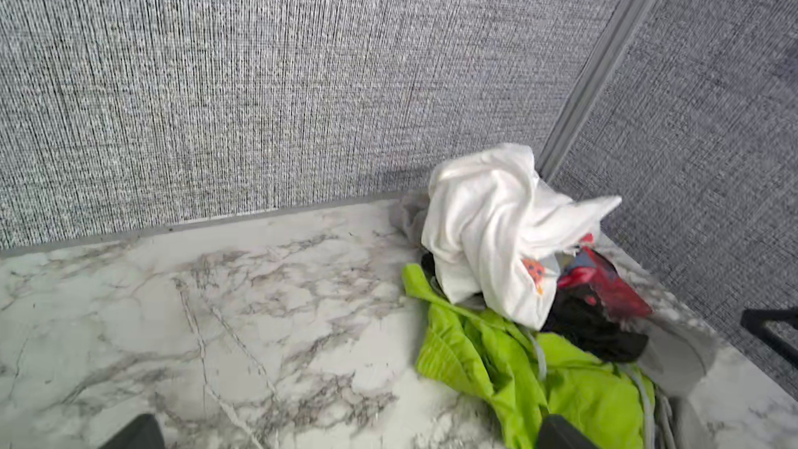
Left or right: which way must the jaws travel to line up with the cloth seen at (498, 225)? right
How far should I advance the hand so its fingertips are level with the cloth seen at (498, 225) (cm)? 32.9
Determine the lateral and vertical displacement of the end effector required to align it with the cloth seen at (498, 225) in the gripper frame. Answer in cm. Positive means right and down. 17.8, 12.8
